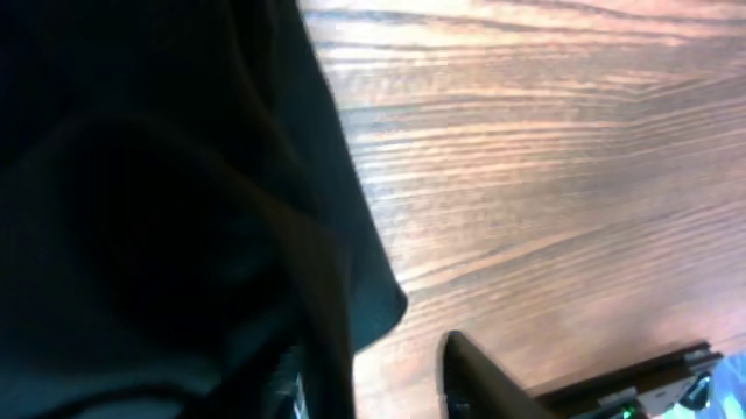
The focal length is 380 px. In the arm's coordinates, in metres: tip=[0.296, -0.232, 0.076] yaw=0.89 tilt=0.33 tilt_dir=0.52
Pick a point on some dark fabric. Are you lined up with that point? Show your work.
Dark fabric: at (192, 249)
Spot straight below the gripper: (315, 195)
Error right in the image ~ -0.051 m
Error up in the image ~ -0.016 m
Image right, in the arm's axes = (cos(yaw), sin(yaw)) = (cos(0.89), sin(0.89)) = (0.629, 0.777)
Image up, in the arm's axes = (-sin(yaw), cos(yaw)) = (-0.777, 0.629)
Move = error right * image right + error up * image up = -0.051 * (0.629, 0.777) + (-0.016) * (-0.777, 0.629) = (-0.020, -0.050) m
Target = tip + move = (0.296, -0.232) + (-0.020, -0.050) = (0.276, -0.282) m
Length of the move = sqrt((-0.020)**2 + (-0.050)**2) = 0.054 m
Lined up (within 0.02 m)? 0.054 >= 0.02, so no
